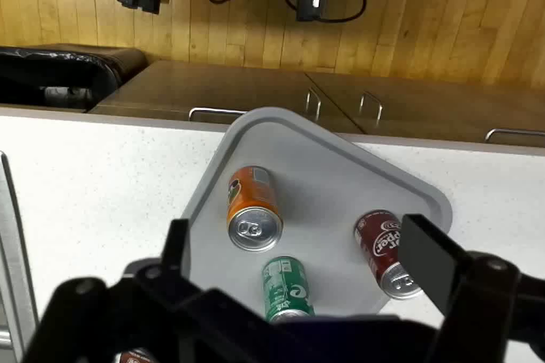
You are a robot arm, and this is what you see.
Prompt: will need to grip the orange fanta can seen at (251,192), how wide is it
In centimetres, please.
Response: Something like 5.1 cm.

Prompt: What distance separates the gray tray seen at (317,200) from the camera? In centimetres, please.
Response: 48.9 cm, roughly.

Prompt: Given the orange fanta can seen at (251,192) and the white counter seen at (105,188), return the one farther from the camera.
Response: Farther: the white counter

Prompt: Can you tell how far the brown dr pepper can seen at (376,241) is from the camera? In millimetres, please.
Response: It's 439 mm away.

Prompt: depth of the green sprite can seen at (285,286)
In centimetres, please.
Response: Depth: 46.4 cm.

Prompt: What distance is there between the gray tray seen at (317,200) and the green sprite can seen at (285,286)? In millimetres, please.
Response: approx 113 mm

